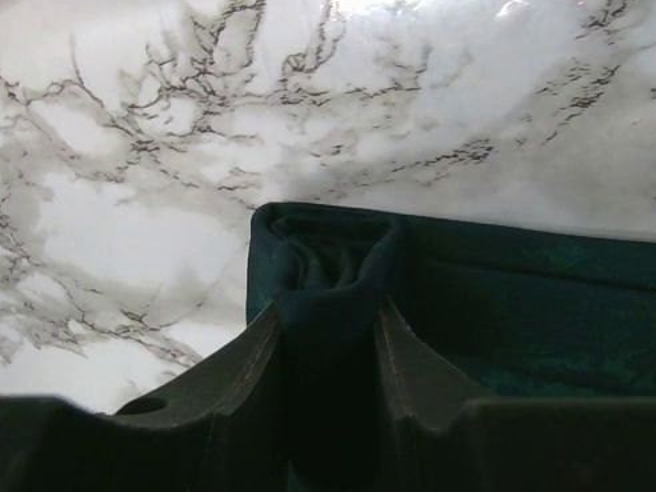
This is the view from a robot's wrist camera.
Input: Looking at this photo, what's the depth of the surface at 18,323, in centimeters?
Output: 32.1 cm.
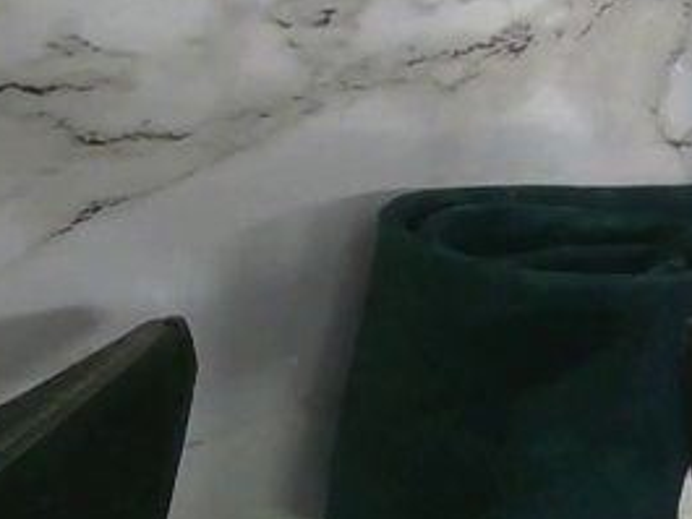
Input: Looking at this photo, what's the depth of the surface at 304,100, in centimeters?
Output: 17.4 cm.
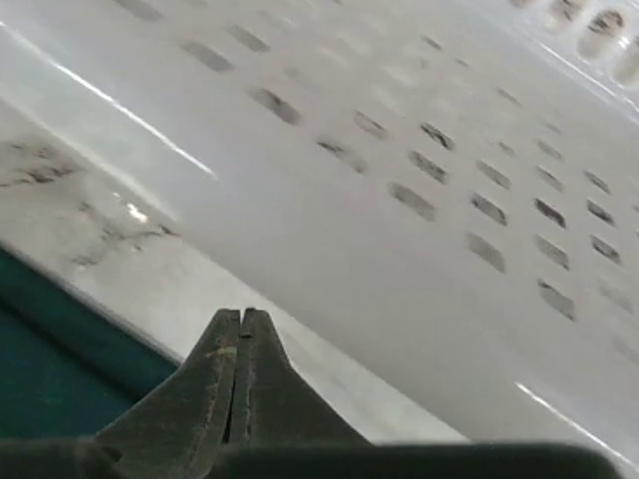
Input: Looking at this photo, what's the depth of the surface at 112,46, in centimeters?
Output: 7.0 cm.
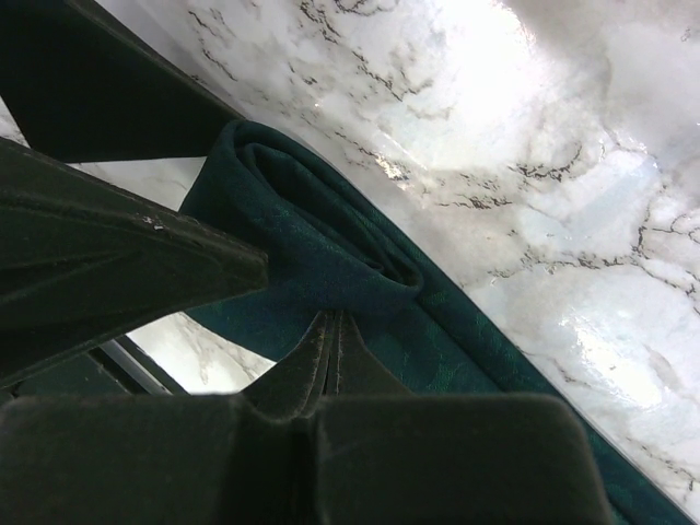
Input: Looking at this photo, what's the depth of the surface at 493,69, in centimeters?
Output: 13.2 cm.
